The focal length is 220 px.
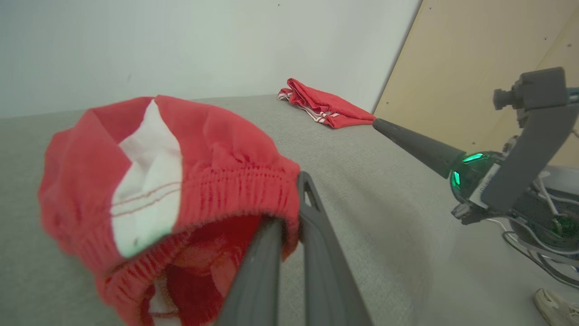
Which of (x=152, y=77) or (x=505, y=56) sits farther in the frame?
(x=505, y=56)

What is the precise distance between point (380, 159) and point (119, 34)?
569mm

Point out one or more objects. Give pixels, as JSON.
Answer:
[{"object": "garment", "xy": [204, 149]}]

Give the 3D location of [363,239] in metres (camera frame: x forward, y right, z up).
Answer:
(0.243, 0.082, -0.075)

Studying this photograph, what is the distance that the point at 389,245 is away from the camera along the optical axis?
0.249 m

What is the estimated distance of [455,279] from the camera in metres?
0.234

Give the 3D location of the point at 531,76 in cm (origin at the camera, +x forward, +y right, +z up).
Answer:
(15.4, 18.2, 7.2)

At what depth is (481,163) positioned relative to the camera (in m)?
0.158

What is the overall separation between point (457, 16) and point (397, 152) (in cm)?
95.6

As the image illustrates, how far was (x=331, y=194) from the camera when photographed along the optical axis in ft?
0.924

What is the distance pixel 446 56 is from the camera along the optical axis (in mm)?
994

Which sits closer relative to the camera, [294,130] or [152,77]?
[294,130]

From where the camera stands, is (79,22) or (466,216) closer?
(466,216)

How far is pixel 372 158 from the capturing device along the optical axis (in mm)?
393

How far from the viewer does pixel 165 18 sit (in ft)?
1.484

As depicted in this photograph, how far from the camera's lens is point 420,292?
21.0cm

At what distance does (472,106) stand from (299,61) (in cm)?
82.4
